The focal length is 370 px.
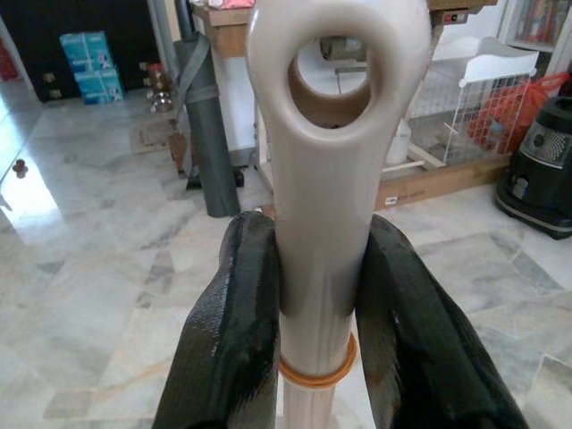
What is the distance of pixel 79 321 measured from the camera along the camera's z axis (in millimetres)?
955

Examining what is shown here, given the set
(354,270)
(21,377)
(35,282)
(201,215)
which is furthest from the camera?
(201,215)

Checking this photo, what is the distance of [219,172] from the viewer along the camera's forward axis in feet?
4.063

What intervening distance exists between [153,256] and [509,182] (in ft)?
4.002

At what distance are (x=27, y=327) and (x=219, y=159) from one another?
70.7cm

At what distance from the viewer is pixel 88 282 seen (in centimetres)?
106.8

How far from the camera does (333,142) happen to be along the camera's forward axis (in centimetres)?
6.1

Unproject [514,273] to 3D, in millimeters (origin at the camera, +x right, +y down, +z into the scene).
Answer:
(637, 174, 1039)

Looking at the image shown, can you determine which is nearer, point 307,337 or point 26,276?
point 307,337

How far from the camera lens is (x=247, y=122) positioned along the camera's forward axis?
1.546 m

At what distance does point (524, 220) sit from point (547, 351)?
50.7 centimetres

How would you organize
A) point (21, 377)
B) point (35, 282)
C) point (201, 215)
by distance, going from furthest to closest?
point (201, 215) → point (35, 282) → point (21, 377)

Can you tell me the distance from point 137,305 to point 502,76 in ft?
4.762

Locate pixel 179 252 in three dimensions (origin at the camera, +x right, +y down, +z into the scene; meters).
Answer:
(-0.356, 0.130, 1.169)

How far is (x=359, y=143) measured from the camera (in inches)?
2.44

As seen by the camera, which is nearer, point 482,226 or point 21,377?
point 21,377

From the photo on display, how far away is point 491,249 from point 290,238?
3.999 feet

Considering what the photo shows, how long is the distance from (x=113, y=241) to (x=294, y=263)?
1292 millimetres

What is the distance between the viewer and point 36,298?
1025 millimetres

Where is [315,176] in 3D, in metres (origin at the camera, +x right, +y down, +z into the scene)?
(0.004, -0.006, 0.065)

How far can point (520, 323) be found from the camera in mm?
904

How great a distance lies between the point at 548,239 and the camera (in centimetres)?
114.8

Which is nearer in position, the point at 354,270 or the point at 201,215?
the point at 354,270
